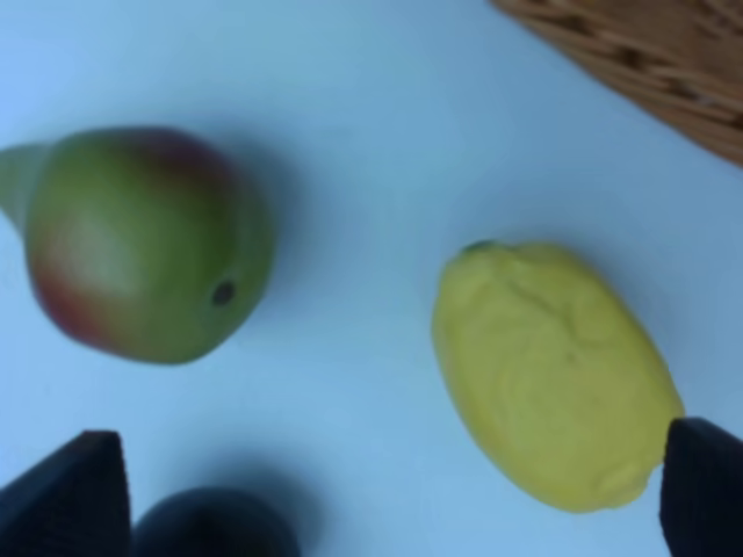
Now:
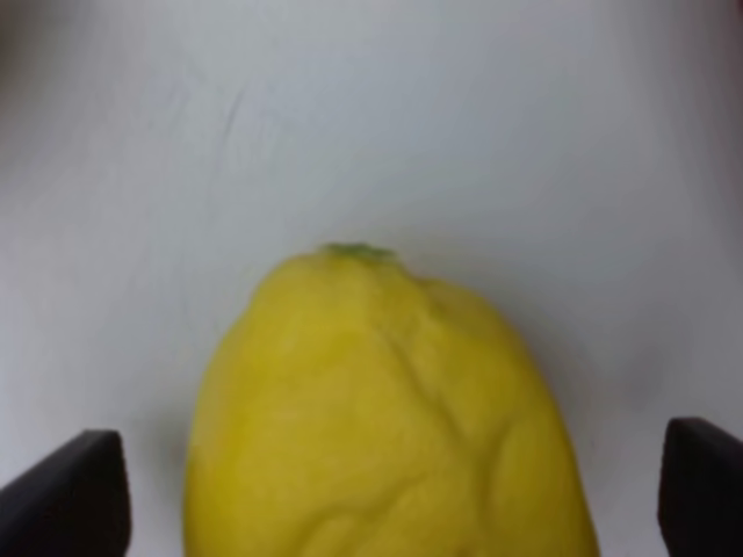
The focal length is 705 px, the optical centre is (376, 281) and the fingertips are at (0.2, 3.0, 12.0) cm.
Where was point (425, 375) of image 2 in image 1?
[526, 288]
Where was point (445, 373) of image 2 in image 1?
[535, 283]
